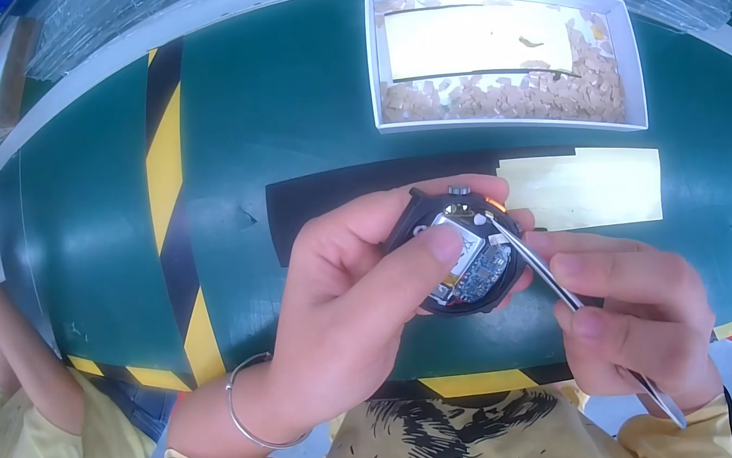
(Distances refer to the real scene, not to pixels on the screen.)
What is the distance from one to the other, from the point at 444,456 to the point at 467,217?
189 mm

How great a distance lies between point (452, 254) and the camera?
0.112 m

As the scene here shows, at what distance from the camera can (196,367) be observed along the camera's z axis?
9.85 inches

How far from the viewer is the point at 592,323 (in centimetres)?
8.8

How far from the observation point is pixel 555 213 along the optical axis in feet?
0.635

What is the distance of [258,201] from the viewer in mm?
218

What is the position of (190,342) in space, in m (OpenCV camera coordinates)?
(-0.153, 0.090, 0.246)

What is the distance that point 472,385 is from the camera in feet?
0.718

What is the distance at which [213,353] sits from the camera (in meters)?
0.244

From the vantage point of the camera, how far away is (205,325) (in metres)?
0.240

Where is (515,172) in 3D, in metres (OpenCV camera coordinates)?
(0.092, -0.037, 0.193)

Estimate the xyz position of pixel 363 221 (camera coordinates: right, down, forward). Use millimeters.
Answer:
(-1, -3, 127)

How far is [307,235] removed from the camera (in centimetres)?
13.4
